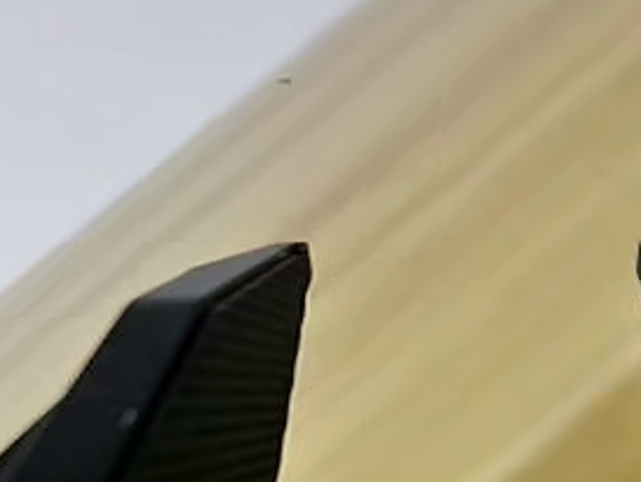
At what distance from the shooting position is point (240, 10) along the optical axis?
50.6 centimetres

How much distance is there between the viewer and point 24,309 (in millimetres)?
574

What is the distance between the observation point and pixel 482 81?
1.040 feet

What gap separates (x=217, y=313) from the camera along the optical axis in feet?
0.243

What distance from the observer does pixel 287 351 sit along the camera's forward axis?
9.6 cm

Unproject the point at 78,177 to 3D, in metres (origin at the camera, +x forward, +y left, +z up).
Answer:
(0.555, 0.171, 0.048)

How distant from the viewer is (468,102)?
0.313 m

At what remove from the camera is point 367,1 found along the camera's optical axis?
518 mm

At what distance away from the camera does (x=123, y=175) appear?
55.8 centimetres

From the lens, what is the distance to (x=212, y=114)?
543 millimetres

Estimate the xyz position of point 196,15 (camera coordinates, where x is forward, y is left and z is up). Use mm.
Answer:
(506, 85, 157)

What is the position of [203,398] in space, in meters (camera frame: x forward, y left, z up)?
(0.072, 0.010, -0.015)
